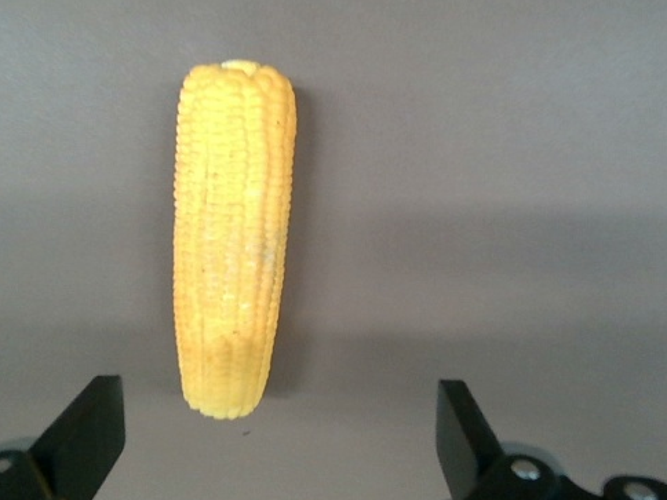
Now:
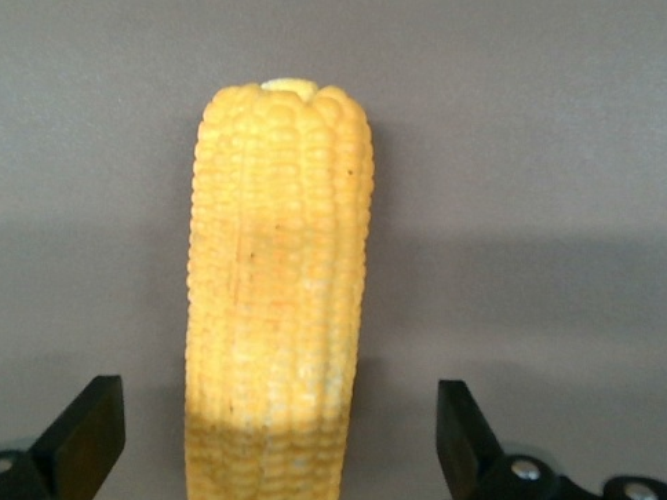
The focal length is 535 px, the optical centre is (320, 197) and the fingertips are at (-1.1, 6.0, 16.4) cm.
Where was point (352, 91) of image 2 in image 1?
[285, 67]
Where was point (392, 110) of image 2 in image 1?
[316, 81]
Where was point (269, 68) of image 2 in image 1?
[230, 47]
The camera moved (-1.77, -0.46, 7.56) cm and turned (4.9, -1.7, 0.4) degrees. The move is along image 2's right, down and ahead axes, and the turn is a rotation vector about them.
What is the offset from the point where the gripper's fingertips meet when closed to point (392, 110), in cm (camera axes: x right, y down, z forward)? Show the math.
Same point in image 1: (316, 81)
Lens distortion: small
With the camera's turn undone = (316, 81) rotated by (-4.9, 1.7, -0.4) degrees = (331, 128)
Shift in x = 331 - 392 = -61 px
Pixels from centre = 331 - 320 = 11 px
Depth = (focal length · move right - pixels from centre · move ahead) / shift = (535 · (-1.77) - 11 · 7.56) / (-61) = (-946.95 - 83.16) / (-61) = -1030.11 / (-61) = 16.9 cm
Right of the camera = (x - centre x) · depth / focal length = (392 - 320) · 16.9 / 535 = 2.3 cm
Down from the camera = (y - centre y) · depth / focal length = (110 - 197) · 16.9 / 535 = -2.7 cm
From the fingertips = (right, down, depth) - fingertips = (2.3, -2.7, 16.9) - (-1.1, 6.0, 16.4) = (3.4, -8.7, 0.5) cm
Would the fingertips close on that exact spot? no
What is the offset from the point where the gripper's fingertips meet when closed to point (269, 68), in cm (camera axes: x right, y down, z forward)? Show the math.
Same point in image 1: (230, 47)
Lens distortion: small
With the camera's turn undone = (230, 47) rotated by (-4.9, 1.7, -0.4) degrees = (247, 96)
Shift in y = 96 - 68 = 28 px
Pixels from centre = 96 - 197 = -101 px
Depth = (focal length · move down - pixels from centre · move ahead) / shift = (535 · (-0.46) - (-101) · 7.56) / 28 = (-246.1 - (-763.56)) / 28 = 517.46 / 28 = 18.5 cm
Right of the camera = (x - centre x) · depth / focal length = (269 - 320) · 18.5 / 535 = -1.8 cm
Down from the camera = (y - centre y) · depth / focal length = (68 - 197) · 18.5 / 535 = -4.5 cm
From the fingertips = (right, down, depth) - fingertips = (-1.8, -4.5, 18.5) - (-1.1, 6.0, 16.4) = (-0.7, -10.5, 2.1) cm
Would the fingertips close on that exact spot? no
